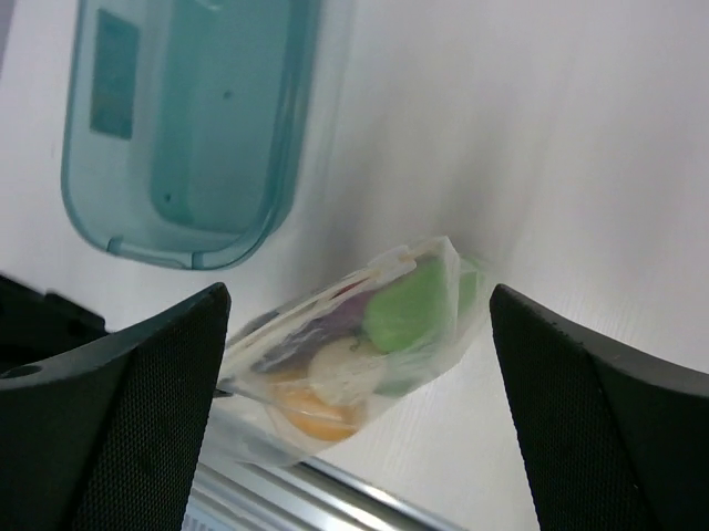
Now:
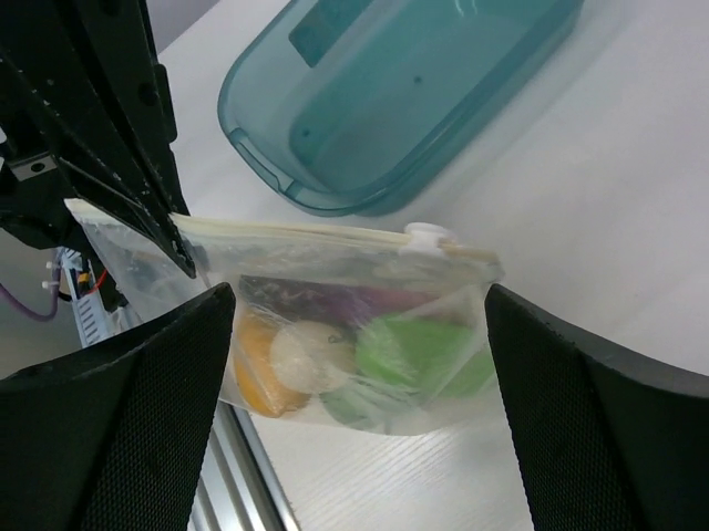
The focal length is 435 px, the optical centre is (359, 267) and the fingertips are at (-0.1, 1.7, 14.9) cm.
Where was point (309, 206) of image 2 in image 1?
[222, 265]
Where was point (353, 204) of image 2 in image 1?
[257, 237]
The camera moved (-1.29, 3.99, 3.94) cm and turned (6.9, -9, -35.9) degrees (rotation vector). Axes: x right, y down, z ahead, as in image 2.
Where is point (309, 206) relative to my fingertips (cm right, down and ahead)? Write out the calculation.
Match in image 1: (222, 265)
Lens distortion: small
Corrected for the turn = (222, 265) rotated by (-6.9, 9, 35.9) degrees = (301, 257)
Parallax in y = 257 − 206 = 51 px
Pixels from centre = 257 − 267 = -10 px
Depth = (focal length × move down − pixels from centre × move ahead) / parallax = (435 × 3.99 − (-10) × 3.94) / 51 = (1735.65 − (-39.4)) / 51 = 1775.05 / 51 = 34.8 cm
Right of the camera = (x − centre x) × depth / focal length = (309 − 359) × 34.8 / 435 = -4.0 cm
Down from the camera = (y − centre y) × depth / focal length = (206 − 267) × 34.8 / 435 = -4.9 cm
Offset = (right, down, depth) − fingertips = (-4.0, -4.9, 34.8) − (-0.1, 1.7, 14.9) = (-3.9, -6.6, 19.9) cm
If I closed now, would that point be between the fingertips? no
